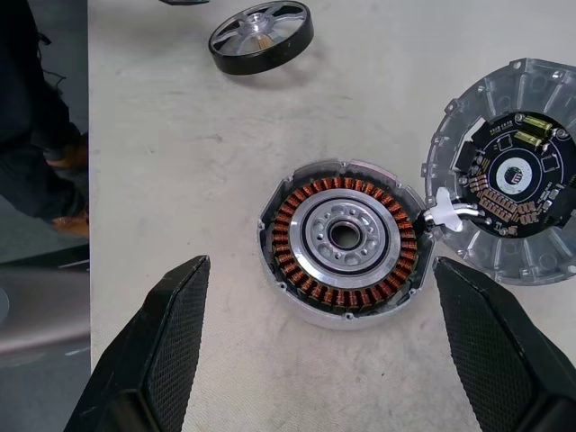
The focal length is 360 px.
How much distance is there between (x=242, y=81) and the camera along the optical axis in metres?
0.279

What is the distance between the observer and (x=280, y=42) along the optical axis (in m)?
0.260

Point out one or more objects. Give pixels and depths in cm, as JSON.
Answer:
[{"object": "dark circuit board", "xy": [517, 181], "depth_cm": 14.5}]

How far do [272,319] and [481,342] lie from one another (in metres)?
0.122

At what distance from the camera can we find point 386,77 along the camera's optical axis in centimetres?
28.2

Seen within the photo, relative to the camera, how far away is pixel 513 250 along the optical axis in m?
0.144

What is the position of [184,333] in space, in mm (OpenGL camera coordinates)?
(-23, -28, -82)

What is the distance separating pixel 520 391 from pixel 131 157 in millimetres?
240

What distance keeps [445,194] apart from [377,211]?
35mm

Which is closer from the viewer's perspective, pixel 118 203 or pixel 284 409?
pixel 284 409

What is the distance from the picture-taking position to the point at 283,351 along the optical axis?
179 mm

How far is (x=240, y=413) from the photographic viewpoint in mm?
165

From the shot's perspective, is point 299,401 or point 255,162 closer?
point 299,401

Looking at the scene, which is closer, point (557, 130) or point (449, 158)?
point (557, 130)

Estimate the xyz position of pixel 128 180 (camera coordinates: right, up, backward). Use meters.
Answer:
(-0.102, 0.022, -0.230)

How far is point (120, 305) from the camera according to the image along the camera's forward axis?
0.619 ft

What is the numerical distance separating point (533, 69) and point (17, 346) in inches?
18.34

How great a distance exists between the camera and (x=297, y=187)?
8.06 inches
